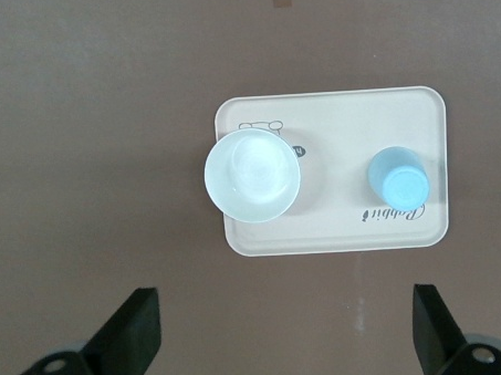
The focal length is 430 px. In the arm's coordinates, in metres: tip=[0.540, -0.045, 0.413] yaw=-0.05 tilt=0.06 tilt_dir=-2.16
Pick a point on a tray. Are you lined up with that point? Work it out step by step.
Tray: at (335, 129)
Where the gripper would land: (318, 133)
Error right in the picture ≈ 0.024 m
Error up in the picture ≈ 0.004 m
Picture right, in the arm's axes = (cos(yaw), sin(yaw)) = (cos(-0.05), sin(-0.05)) = (0.999, -0.050)
Picture up, in the arm's axes = (-sin(yaw), cos(yaw)) = (0.050, 0.999)
Move = error right × picture right + error up × picture up = 0.024 × (0.999, -0.050) + 0.004 × (0.050, 0.999) = (0.024, 0.003) m
New position = tip + move = (0.540, -0.045) + (0.024, 0.003) = (0.564, -0.042) m
Distance to move = √(0.024² + 0.003²) = 0.024 m
Lined up (within 0.02 m)? 0.024 ≥ 0.02, so no
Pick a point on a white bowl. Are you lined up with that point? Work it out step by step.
White bowl: at (251, 170)
Where the gripper would land: (318, 133)
Error right in the picture ≈ -0.089 m
Error up in the picture ≈ -0.046 m
Picture right, in the arm's axes = (cos(yaw), sin(yaw)) = (cos(-0.05), sin(-0.05)) = (0.999, -0.050)
Picture up, in the arm's axes = (-sin(yaw), cos(yaw)) = (0.050, 0.999)
Move = error right × picture right + error up × picture up = -0.089 × (0.999, -0.050) + (-0.046) × (0.050, 0.999) = (-0.091, -0.042) m
New position = tip + move = (0.540, -0.045) + (-0.091, -0.042) = (0.449, -0.087) m
Distance to move = √((-0.091)² + (-0.042)²) = 0.100 m
Lined up (within 0.02 m)? 0.100 ≥ 0.02, so no
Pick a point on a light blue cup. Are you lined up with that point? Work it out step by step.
Light blue cup: at (398, 181)
Where the gripper would land: (318, 133)
Error right in the picture ≈ 0.094 m
Error up in the picture ≈ -0.045 m
Picture right, in the arm's axes = (cos(yaw), sin(yaw)) = (cos(-0.05), sin(-0.05)) = (0.999, -0.050)
Picture up, in the arm's axes = (-sin(yaw), cos(yaw)) = (0.050, 0.999)
Move = error right × picture right + error up × picture up = 0.094 × (0.999, -0.050) + (-0.045) × (0.050, 0.999) = (0.092, -0.050) m
New position = tip + move = (0.540, -0.045) + (0.092, -0.050) = (0.632, -0.095) m
Distance to move = √(0.092² + (-0.050)²) = 0.105 m
Lined up (within 0.02 m)? 0.105 ≥ 0.02, so no
